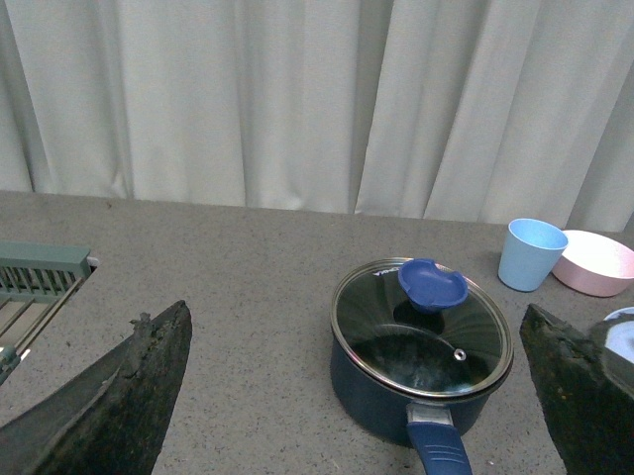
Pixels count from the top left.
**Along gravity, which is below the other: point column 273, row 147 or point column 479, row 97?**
Point column 273, row 147.

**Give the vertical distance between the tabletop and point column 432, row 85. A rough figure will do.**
9 inches.

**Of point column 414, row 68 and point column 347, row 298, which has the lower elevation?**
Point column 347, row 298.

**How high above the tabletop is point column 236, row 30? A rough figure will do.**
11 inches.

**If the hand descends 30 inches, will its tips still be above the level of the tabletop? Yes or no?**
No.

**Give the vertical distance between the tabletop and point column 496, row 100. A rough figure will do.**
9 inches.

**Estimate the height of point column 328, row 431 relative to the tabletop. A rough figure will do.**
0 inches.

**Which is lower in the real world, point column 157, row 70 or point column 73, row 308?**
Point column 73, row 308.

